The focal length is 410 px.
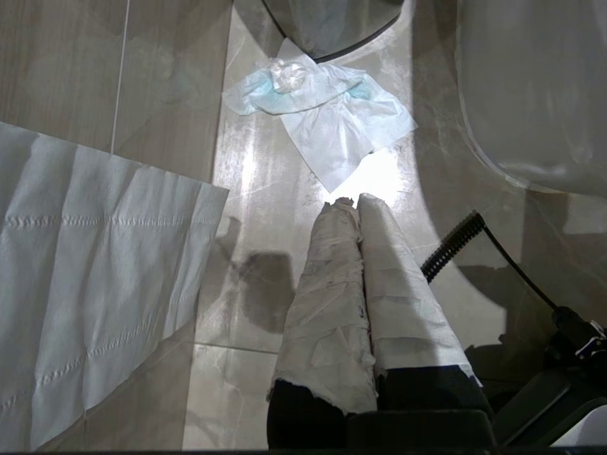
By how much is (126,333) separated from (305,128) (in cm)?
45.3

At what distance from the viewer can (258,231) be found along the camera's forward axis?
597 mm

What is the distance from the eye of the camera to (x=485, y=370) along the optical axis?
607mm

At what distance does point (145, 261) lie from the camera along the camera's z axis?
18.9 cm

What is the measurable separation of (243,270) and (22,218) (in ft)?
1.624

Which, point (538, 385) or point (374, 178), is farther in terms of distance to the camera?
point (374, 178)

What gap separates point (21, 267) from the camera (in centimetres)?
11.2

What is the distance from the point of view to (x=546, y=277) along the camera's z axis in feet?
1.994

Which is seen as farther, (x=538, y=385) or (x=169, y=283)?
(x=538, y=385)

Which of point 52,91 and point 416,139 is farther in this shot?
point 416,139

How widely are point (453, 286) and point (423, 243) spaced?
7.9 centimetres

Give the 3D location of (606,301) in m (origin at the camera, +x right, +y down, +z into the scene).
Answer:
(0.462, 0.112, 0.606)

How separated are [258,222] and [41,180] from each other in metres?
0.483

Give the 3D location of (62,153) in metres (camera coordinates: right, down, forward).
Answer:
(-0.073, -0.022, 0.126)

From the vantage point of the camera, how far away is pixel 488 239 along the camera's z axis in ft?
1.987

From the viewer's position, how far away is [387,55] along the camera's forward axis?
1.978 ft

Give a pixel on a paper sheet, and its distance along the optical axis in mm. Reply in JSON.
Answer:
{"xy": [36, 266], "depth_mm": 117}

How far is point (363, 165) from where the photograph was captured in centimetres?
59.6
